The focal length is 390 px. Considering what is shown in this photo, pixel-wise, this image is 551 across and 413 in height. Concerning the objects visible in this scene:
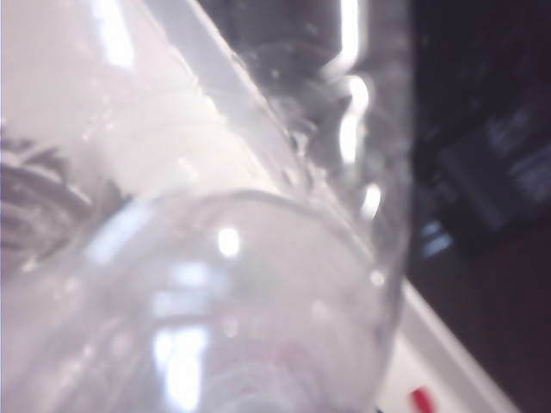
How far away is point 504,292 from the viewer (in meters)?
0.53

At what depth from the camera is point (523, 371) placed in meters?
0.55

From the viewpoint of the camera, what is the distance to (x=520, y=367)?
1.795 feet

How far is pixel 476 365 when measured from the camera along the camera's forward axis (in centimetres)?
56.0

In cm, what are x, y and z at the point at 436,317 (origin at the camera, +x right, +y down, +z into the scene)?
(21.7, 15.8, 54.9)

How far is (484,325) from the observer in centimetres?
54.2

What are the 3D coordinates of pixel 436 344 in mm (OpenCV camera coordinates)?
(211, 188, 531)

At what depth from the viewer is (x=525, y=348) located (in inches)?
21.09

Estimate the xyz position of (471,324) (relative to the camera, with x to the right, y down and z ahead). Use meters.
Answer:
(0.265, 0.166, 0.546)

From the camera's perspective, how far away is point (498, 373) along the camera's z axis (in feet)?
1.83

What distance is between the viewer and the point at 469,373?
540 mm

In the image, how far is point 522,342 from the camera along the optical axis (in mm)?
535
